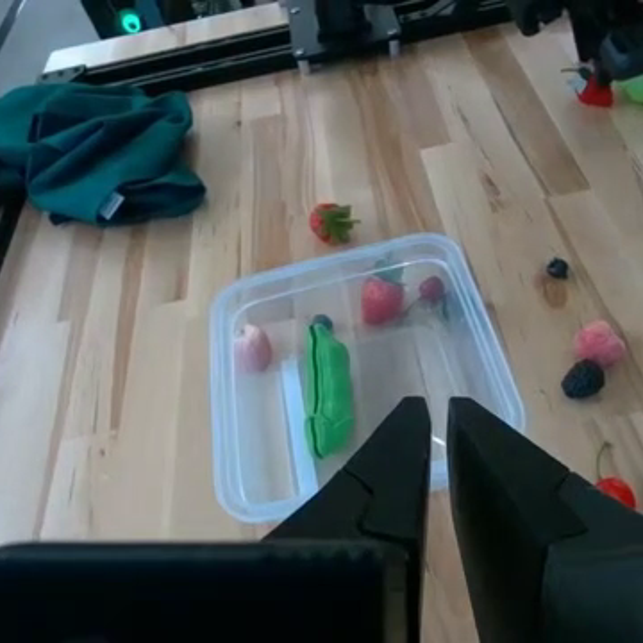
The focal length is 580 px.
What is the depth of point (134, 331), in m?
0.482
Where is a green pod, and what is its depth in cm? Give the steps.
Pixel: (327, 354)
Edge pixels: (306, 391), (350, 391)
Size in the image = 350 - 306 = 44 px
True size ≈ 3.1 cm
Distance from the camera = focal length · true size / size in the image = 580 · 3.1 / 44 = 40.9 cm
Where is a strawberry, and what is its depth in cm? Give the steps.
Pixel: (331, 224)
Edge pixels: (309, 224), (354, 224)
Size in the image = 354 - 309 = 45 px
True size ≈ 3.8 cm
Distance from the camera = focal length · true size / size in the image = 580 · 3.8 / 45 = 49.0 cm
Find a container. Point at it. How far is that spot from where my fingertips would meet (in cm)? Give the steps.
Where the fingertips would meet: pixel (447, 428), depth ≈ 11.0 cm
Container: pixel (431, 356), depth ≈ 42.4 cm
Forward = object depth - fingertip depth = 42.4 - 11.0 = 31.4 cm
Right of the fingertips ≈ 1.7 cm
Down from the fingertips ≈ 0.2 cm
Distance = √(forward² + right² + down²) = √(31.4² + 1.7² + 0.2²) = 31.4 cm
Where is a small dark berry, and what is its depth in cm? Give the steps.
Pixel: (581, 384)
Edge pixels: (567, 396), (598, 366)
Size in the image = √((598 - 567)² + (396 - 366)²) = 43 px
True size ≈ 2.8 cm
Distance from the camera = focal length · true size / size in the image = 580 · 2.8 / 43 = 37.8 cm
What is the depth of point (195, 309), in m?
0.488
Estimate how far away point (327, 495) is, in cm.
6.7
